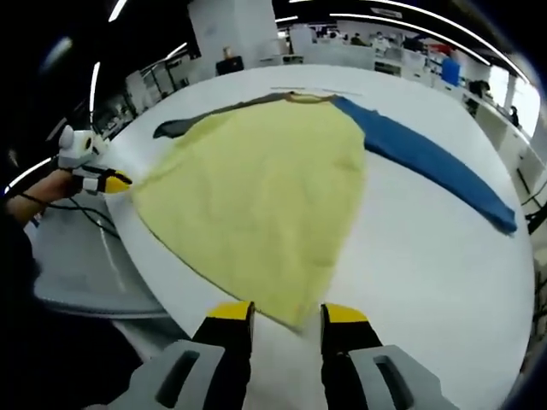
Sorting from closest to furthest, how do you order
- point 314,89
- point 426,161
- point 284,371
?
point 284,371 < point 426,161 < point 314,89

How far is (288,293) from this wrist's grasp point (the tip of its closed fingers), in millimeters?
8

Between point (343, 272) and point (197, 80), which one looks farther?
point (197, 80)

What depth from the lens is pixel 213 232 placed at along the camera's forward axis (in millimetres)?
180

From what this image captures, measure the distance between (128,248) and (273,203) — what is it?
233 millimetres

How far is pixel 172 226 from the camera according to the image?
0.656 feet

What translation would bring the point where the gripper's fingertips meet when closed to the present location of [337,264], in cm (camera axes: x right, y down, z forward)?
(3.2, -1.9, 0.9)

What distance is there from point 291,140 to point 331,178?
0.094 m

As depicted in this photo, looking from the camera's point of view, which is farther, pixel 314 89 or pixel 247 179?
pixel 314 89

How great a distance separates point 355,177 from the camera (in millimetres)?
191

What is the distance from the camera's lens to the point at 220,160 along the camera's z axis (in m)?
0.244

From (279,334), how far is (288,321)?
12 mm

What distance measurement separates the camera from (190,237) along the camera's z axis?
0.184 m

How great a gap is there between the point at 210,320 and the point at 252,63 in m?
3.221

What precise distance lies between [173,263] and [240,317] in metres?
0.133

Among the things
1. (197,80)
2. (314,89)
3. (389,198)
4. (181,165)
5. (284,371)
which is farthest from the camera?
(197,80)

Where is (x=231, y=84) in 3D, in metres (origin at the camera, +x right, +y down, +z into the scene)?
(-0.239, -0.633, 0.655)

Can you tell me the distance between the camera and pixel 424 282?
10.8cm

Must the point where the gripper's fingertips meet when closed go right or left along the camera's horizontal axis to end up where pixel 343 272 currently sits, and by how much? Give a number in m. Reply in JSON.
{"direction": "right", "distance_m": 0.036}

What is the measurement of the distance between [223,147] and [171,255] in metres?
0.179

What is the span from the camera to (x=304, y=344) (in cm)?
10.7

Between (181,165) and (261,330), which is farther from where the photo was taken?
(181,165)

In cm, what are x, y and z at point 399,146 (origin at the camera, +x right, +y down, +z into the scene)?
(17.7, -10.9, 21.7)

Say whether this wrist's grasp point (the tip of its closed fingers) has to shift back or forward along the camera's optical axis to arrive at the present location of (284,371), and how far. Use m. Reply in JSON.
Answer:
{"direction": "back", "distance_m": 0.030}

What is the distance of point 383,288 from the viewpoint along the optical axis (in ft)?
0.381

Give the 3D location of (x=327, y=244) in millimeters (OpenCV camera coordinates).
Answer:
(38, 22, 148)

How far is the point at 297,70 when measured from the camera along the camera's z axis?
64.5 centimetres
